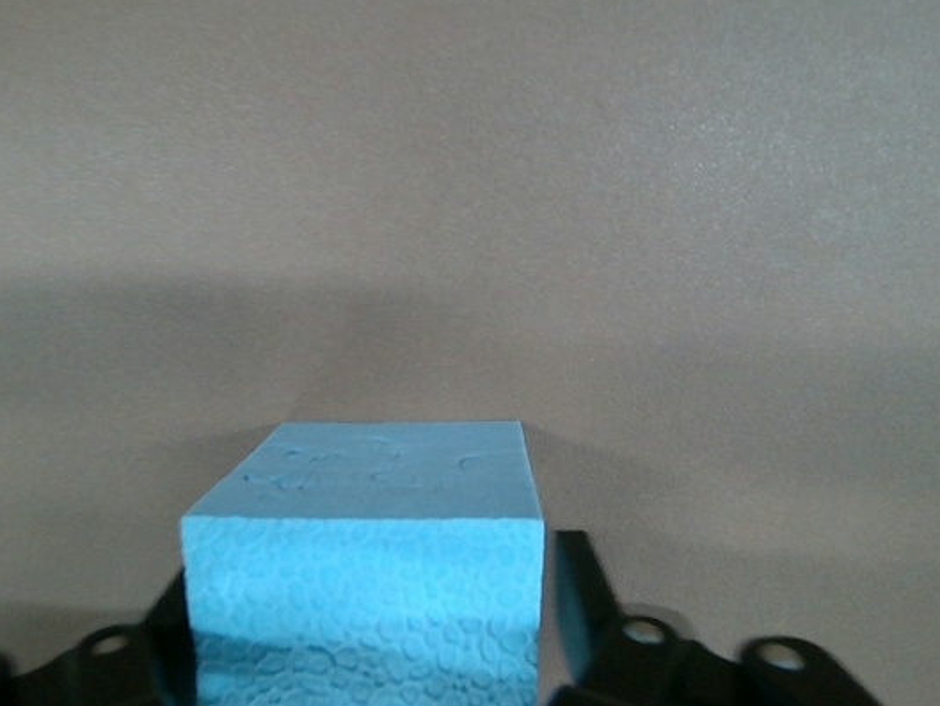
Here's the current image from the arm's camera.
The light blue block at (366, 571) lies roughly 5.5 cm from the fingertips.
